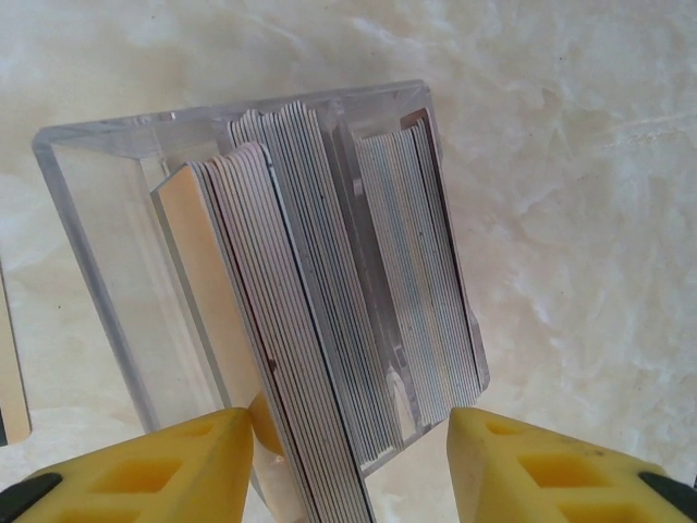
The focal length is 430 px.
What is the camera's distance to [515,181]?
204 millimetres

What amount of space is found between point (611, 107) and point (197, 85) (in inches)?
8.30

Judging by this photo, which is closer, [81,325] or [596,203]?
[81,325]

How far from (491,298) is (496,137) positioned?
7.5 centimetres

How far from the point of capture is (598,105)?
0.732 feet

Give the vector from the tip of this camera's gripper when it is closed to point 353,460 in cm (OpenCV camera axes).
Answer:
(0.0, 0.9, 0.5)

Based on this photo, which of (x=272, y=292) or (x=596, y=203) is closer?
(x=272, y=292)

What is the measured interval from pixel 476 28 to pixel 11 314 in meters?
0.208

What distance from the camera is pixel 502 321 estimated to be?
208mm

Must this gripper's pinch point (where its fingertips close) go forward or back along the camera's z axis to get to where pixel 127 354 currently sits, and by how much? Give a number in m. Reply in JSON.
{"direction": "forward", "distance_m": 0.049}

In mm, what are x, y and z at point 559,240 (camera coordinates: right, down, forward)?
(108, -13, 219)

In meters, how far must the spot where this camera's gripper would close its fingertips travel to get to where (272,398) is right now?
0.019

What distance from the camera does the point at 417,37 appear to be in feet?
0.580

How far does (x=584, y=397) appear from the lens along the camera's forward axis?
0.237 meters

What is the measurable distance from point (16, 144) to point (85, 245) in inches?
1.36

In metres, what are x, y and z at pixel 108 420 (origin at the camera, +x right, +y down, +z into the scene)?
(-0.080, 0.051, 0.142)

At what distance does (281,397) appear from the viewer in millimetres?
88

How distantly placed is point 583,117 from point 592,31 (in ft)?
0.144

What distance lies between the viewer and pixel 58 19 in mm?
128

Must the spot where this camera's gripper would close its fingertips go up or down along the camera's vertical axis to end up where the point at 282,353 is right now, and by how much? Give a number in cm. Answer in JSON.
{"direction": "up", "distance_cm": 1.7}

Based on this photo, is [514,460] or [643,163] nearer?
[514,460]

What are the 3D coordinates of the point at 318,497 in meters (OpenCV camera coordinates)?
(-0.007, 0.051, 0.094)

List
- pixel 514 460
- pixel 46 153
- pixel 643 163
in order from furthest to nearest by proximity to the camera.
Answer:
1. pixel 643 163
2. pixel 46 153
3. pixel 514 460

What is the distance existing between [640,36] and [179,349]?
28.1 centimetres

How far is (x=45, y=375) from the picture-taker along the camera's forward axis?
133 millimetres

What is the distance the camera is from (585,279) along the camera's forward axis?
0.229 meters

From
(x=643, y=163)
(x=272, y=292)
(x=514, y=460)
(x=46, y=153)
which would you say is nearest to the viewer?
(x=514, y=460)
